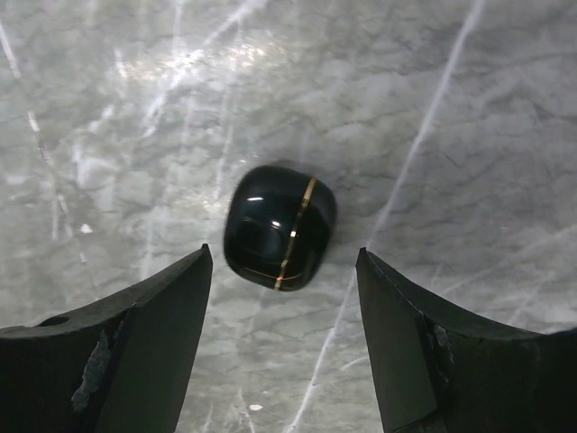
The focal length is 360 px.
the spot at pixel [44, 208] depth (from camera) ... 7.3 inches
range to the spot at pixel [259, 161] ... 6.1 inches
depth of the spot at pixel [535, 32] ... 4.7 inches
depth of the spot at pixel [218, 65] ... 5.6 inches
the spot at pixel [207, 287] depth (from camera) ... 5.6 inches
